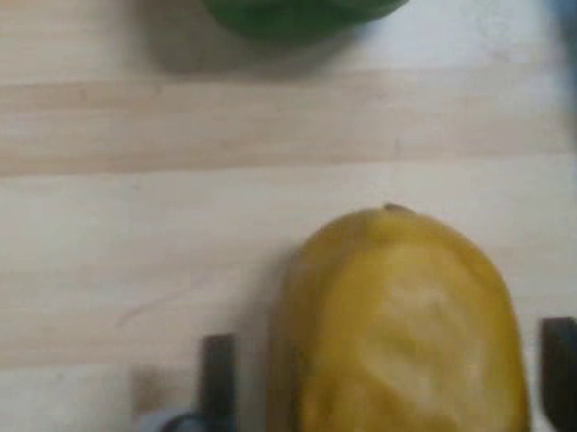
camera to the surface at (351, 321) distance pls
Answer in cm. Answer: Somewhere near 17.5 cm.
Can you tell how far the surface at (112, 170) is from the camera? Answer in cm. Answer: 23.6 cm from the camera.
From this vantage point, how far off is the surface at (374, 162)? Answer in cm. Answer: 24.1 cm or so.
Of the surface at (558, 363) and the surface at (469, 84), is the latter farther from the camera? Reply YES or NO. Answer: YES.
Is the surface at (69, 200) less than 17 cm from the camera? Reply YES or NO. Answer: NO.
